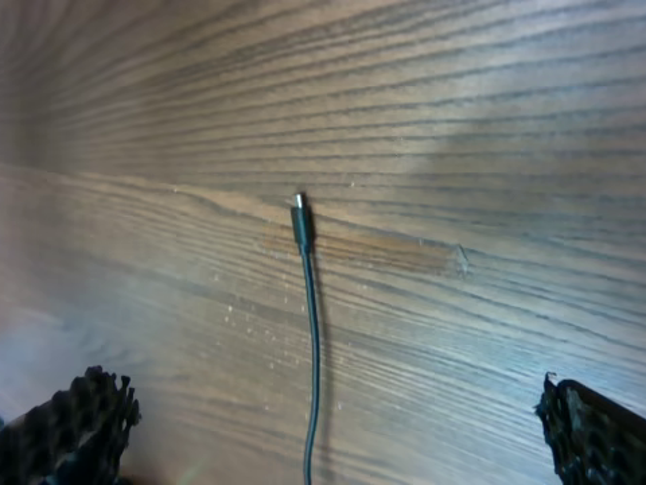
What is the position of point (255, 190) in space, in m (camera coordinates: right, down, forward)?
(-0.039, -0.030, 0.254)

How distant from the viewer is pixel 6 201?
0.439 m

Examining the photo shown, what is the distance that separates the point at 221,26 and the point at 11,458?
21.7 cm

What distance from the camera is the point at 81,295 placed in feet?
1.374

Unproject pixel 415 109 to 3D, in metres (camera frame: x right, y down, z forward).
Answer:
(0.040, -0.057, 0.187)

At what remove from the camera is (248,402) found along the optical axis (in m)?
0.329

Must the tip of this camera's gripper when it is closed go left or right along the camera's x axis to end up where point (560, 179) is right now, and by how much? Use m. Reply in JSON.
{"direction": "right", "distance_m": 0.088}

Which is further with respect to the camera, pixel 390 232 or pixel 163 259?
pixel 163 259

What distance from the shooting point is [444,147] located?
0.608ft

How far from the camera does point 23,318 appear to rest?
1.713 ft

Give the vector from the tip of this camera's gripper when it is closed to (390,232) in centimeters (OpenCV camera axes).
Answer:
(2.9, -3.9, 11.9)

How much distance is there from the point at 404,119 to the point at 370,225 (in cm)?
5.5

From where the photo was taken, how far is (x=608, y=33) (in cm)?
14.1

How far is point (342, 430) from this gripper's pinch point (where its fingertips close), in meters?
0.208

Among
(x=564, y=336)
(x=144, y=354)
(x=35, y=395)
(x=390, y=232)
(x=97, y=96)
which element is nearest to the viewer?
(x=564, y=336)

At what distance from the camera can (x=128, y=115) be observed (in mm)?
292

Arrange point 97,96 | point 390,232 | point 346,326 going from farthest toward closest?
point 97,96
point 346,326
point 390,232

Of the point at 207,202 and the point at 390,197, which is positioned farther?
the point at 207,202

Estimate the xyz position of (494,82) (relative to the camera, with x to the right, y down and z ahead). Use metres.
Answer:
(0.067, -0.062, 0.166)

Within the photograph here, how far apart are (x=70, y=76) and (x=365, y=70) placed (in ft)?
0.764

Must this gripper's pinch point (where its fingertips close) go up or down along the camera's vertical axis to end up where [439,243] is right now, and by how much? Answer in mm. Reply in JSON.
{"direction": "up", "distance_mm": 34}

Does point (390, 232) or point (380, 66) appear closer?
point (380, 66)

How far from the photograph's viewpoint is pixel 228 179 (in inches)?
10.32

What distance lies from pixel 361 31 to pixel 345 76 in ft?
0.065

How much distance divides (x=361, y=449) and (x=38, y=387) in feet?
1.622

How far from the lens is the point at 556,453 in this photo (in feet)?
0.298

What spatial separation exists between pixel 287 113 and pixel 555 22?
4.93 inches
